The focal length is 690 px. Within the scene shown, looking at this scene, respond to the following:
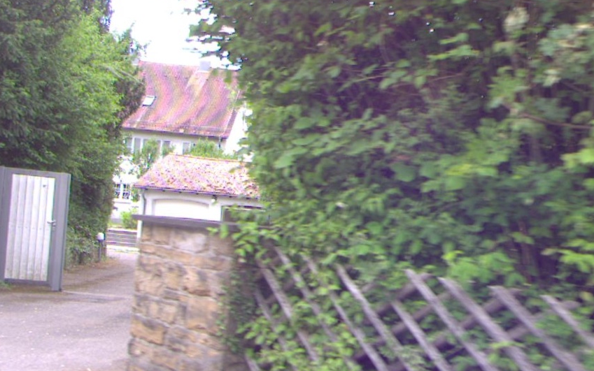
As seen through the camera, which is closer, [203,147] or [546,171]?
[546,171]

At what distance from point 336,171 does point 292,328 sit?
810mm

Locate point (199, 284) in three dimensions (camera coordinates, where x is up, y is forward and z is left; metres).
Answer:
(-0.49, 3.67, 0.49)

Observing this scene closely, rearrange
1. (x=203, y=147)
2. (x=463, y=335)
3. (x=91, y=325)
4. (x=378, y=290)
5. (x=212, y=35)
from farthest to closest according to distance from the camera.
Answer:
(x=203, y=147) > (x=91, y=325) > (x=212, y=35) > (x=378, y=290) > (x=463, y=335)

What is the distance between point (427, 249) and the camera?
10.1 ft

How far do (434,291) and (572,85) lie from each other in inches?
41.2

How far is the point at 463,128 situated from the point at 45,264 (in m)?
9.57

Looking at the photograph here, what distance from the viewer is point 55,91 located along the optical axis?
13097 millimetres

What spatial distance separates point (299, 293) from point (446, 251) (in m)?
0.81

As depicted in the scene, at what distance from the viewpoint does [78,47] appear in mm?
14289

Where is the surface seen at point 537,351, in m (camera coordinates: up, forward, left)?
(-0.63, 2.57, -0.95)

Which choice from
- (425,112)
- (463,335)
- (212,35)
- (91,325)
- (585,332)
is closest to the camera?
(585,332)

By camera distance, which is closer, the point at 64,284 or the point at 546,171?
the point at 546,171

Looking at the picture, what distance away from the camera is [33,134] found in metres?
12.4

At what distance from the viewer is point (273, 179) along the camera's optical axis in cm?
386

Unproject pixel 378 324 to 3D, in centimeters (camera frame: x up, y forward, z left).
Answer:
(-58, 297, -35)

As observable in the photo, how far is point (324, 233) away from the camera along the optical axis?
3433 millimetres

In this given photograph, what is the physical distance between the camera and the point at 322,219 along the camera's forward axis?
345cm

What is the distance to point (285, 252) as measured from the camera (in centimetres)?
368

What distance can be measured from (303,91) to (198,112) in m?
45.3

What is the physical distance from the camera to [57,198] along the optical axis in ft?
37.2

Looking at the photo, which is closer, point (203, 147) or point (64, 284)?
point (64, 284)

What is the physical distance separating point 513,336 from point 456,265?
0.39 meters
